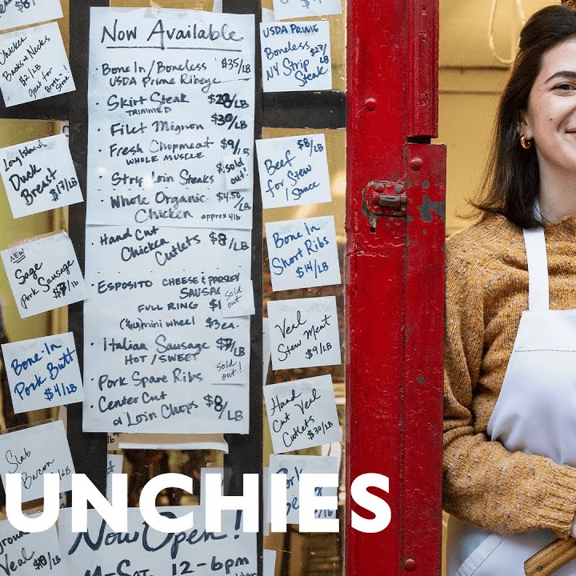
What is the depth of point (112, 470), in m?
1.840
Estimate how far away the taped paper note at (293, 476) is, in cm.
187.4
